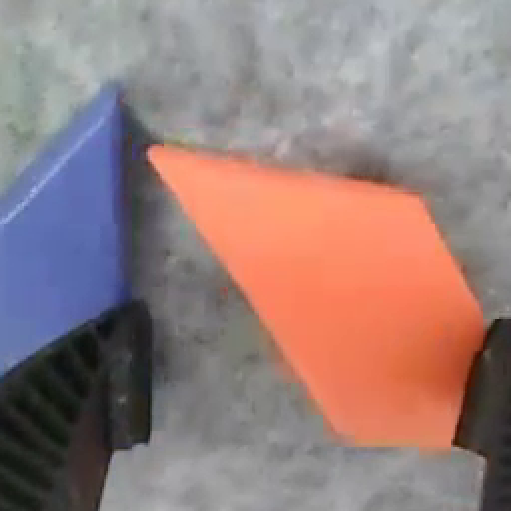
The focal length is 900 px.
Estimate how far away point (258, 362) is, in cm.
13.4
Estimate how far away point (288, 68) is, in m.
0.11
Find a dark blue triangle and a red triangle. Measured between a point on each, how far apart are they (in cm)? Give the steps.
Dark blue triangle: pixel (38, 266), depth: about 12.3 cm
Red triangle: pixel (344, 266), depth: about 11.7 cm
Gap across the image: about 4.0 cm
Depth gap = 12.3 - 11.7 = 0.6 cm
Straight-line distance = sqrt(gap across the image^2 + depth gap^2) = sqrt(4.0^2 + 0.6^2) = 4.0 cm
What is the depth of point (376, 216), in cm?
11.4
